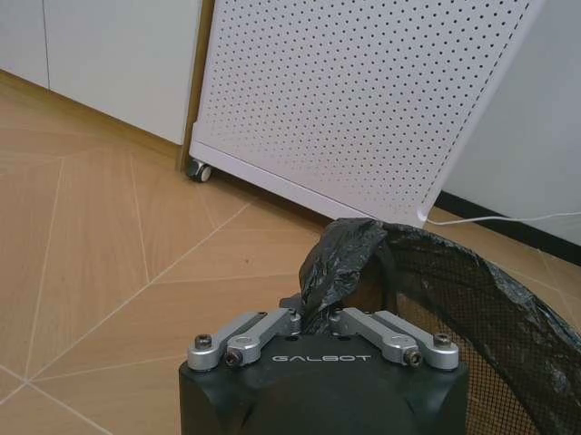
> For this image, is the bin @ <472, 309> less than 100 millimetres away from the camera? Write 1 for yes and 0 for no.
0
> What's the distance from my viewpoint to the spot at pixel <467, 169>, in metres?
1.116 metres
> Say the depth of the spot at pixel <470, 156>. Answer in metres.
1.098 metres
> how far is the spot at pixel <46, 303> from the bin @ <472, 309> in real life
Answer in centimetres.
51.5 centimetres
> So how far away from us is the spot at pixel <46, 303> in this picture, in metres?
0.480 metres
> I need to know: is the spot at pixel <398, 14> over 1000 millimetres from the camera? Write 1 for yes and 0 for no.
0
